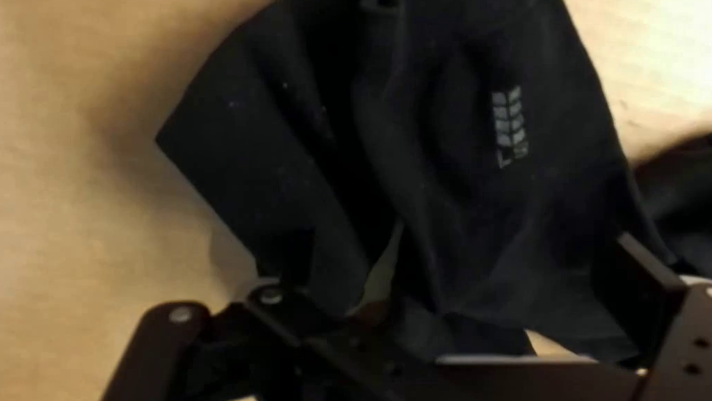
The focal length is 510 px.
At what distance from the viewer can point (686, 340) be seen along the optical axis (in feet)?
0.30

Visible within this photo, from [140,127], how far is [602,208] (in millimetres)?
157

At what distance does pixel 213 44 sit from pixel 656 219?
6.21 inches

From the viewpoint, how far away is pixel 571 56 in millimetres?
151

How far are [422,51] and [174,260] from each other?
12.1cm

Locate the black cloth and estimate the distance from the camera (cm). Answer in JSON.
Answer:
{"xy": [471, 154], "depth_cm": 15.6}

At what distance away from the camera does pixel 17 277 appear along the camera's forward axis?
7.70 inches

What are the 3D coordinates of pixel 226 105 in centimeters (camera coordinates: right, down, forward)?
(-3.7, -2.7, 14.6)

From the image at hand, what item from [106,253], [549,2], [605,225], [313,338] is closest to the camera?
[313,338]

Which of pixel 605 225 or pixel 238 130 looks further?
pixel 605 225

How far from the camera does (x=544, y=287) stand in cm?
17.7

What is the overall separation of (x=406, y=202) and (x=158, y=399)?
0.299ft

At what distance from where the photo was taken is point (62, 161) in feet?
0.59

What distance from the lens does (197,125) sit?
5.80 inches

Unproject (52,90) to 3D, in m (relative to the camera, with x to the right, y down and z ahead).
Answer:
(-0.100, -0.036, 0.169)

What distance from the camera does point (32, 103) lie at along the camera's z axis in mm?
170

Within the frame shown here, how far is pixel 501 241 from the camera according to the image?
0.17 meters

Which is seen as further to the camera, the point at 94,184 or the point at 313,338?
the point at 94,184
